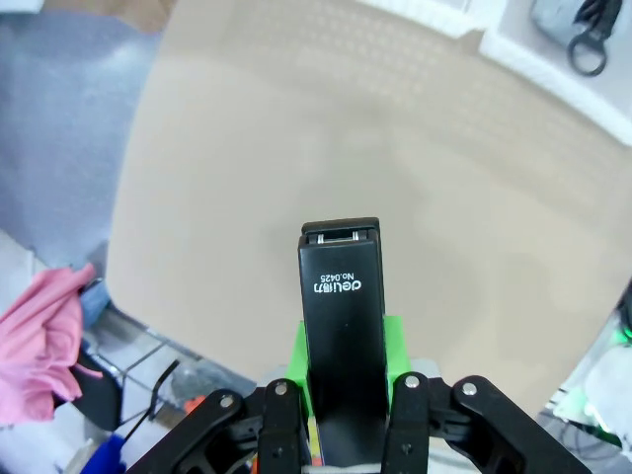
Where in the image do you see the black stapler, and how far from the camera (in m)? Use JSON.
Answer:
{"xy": [343, 340], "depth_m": 0.120}

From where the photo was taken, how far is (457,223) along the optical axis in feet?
1.07

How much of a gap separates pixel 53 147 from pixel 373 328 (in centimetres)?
191.1

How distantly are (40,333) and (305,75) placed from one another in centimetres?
139.5

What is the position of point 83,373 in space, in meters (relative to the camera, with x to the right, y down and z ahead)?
(-0.984, 0.553, 1.217)

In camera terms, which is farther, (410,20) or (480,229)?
(480,229)

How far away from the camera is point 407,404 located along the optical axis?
93mm

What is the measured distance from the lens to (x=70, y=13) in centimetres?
118.4

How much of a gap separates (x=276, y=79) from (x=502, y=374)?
1.336 ft

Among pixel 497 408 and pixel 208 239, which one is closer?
pixel 497 408

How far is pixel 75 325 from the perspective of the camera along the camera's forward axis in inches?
48.85

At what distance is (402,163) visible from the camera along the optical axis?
320mm

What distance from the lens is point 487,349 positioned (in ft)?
1.18

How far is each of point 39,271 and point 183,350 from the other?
1.06 m

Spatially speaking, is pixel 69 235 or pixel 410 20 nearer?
pixel 410 20

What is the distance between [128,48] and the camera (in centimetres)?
121.0

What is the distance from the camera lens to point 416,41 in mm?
283

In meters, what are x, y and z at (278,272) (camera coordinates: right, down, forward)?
(-0.039, 0.031, 0.372)
